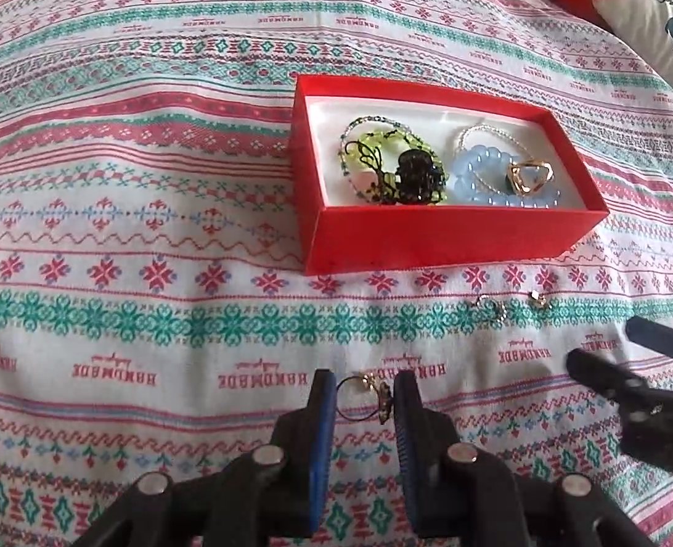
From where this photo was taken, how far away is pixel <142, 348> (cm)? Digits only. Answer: 15.4
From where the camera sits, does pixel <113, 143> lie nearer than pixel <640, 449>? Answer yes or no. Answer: No.
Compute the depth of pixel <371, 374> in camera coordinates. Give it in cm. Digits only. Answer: 17.4
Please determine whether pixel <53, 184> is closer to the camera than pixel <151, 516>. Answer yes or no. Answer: No.
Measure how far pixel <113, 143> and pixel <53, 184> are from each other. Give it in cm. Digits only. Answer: 4.4
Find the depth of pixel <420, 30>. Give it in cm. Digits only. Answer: 32.3
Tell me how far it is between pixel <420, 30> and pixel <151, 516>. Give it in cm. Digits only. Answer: 41.4
